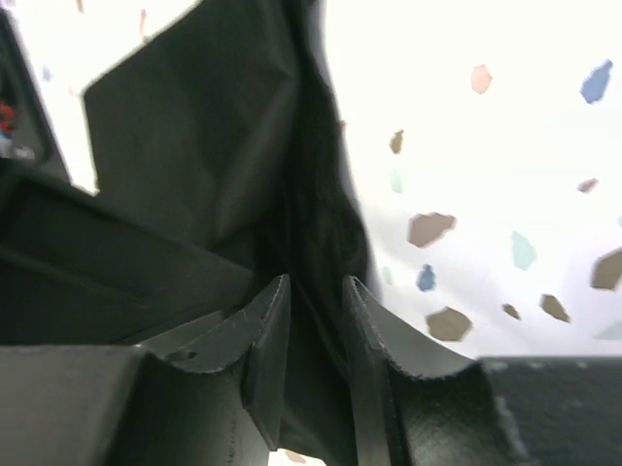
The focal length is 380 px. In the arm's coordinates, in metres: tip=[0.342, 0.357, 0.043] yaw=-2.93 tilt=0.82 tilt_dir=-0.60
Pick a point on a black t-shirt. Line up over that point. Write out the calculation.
Black t-shirt: at (215, 146)
Spot straight below the gripper: (351, 263)
Gap right in the image ≈ -0.060 m
Gap up in the image ≈ 0.050 m
Image right, in the arm's axes = (cos(yaw), sin(yaw)) = (cos(-2.93), sin(-2.93)) = (-0.978, -0.210)
Image up, in the arm's axes = (-sin(yaw), cos(yaw)) = (0.210, -0.978)
Move = gap right · image right + gap up · image up = -0.060 · (-0.978, -0.210) + 0.050 · (0.210, -0.978) = (0.069, -0.036) m
Target = tip + move = (0.342, 0.357) + (0.069, -0.036) = (0.411, 0.321) m
Length of the move = √(0.069² + (-0.036)²) = 0.078 m
Already lined up (within 0.02 m)? 0.078 ≥ 0.02, so no
